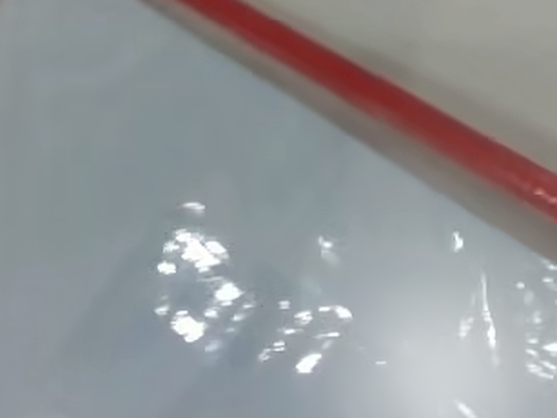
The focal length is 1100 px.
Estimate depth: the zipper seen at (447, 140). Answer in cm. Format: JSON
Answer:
{"estimate_cm": 27.0}
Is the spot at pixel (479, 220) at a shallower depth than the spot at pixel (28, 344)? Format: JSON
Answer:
{"estimate": true}
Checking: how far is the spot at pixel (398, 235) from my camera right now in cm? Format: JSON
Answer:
{"estimate_cm": 26.6}
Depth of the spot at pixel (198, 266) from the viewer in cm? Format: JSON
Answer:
{"estimate_cm": 28.6}
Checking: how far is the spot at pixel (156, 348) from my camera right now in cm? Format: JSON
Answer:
{"estimate_cm": 28.3}
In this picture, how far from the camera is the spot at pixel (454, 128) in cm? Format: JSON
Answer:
{"estimate_cm": 27.0}
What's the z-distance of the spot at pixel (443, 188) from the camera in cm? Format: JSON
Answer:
{"estimate_cm": 26.5}
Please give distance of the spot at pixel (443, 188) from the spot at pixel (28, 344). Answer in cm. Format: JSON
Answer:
{"estimate_cm": 12.1}
